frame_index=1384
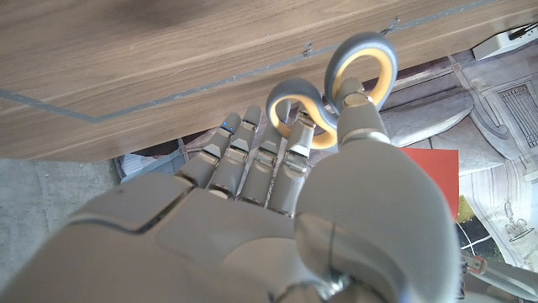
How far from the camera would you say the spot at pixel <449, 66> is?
roughly 64.1 cm
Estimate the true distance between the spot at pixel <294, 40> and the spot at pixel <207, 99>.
roughly 21.7 cm
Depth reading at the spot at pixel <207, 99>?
roughly 41.3 cm
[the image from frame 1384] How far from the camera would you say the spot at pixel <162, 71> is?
roughly 28.1 cm
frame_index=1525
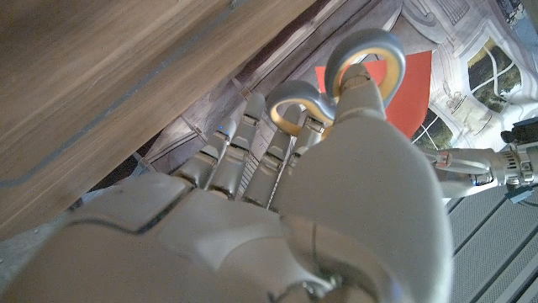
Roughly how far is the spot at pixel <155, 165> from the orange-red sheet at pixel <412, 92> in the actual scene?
roughly 64.9 cm
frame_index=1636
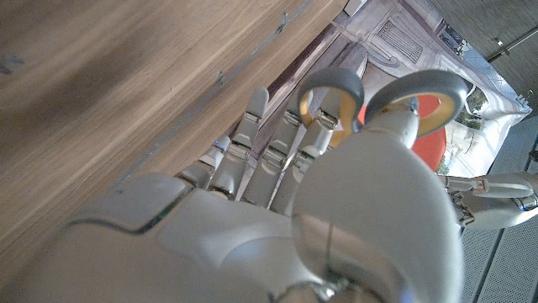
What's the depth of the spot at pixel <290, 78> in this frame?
roughly 65.6 cm
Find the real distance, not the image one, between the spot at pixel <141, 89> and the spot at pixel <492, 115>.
roughly 119.4 cm
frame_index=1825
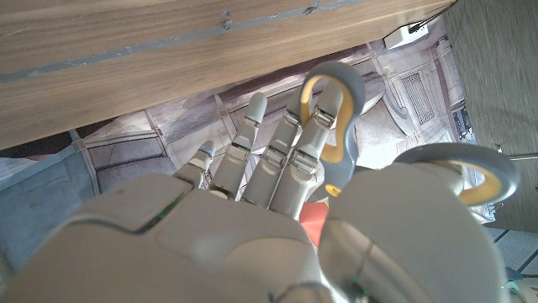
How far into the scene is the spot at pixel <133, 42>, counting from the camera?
roughly 25.6 cm
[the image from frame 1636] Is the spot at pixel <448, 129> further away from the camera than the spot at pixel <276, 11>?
yes
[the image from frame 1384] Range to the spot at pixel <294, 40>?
roughly 30.5 cm
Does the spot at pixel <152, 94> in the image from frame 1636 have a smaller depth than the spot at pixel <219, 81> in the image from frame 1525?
yes
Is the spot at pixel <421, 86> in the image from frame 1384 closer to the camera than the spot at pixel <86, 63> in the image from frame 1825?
no
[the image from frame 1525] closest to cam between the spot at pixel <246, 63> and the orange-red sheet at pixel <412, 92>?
the orange-red sheet at pixel <412, 92>
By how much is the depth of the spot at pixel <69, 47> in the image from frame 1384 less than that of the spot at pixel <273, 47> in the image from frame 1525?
38.9 cm
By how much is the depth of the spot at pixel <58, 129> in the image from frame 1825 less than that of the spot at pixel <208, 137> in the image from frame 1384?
20.0 cm
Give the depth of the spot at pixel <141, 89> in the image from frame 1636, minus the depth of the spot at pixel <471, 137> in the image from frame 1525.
-48.3 cm
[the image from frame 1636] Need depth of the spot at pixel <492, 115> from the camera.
roughly 76.8 cm
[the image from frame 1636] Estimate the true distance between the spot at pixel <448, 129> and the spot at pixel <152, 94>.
roughly 97.9 cm
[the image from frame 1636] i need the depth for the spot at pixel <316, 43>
roughly 70.4 cm
